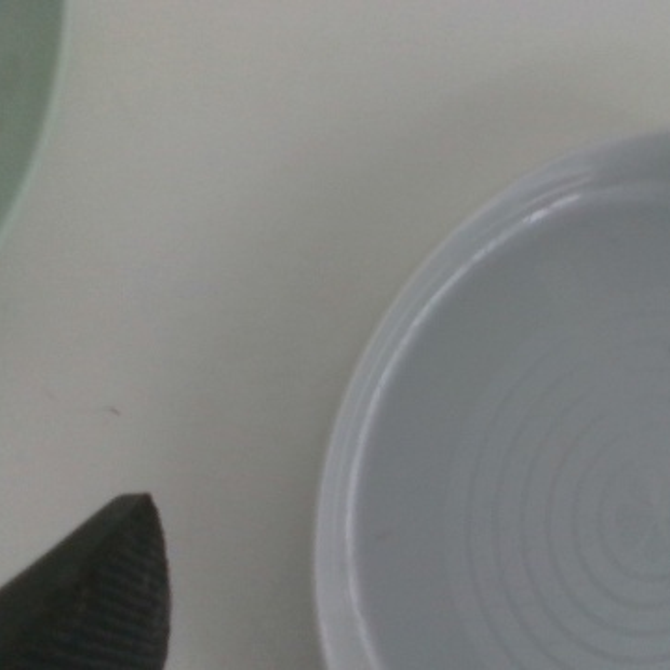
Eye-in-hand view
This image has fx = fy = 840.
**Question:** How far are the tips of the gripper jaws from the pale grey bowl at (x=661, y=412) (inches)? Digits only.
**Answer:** 5

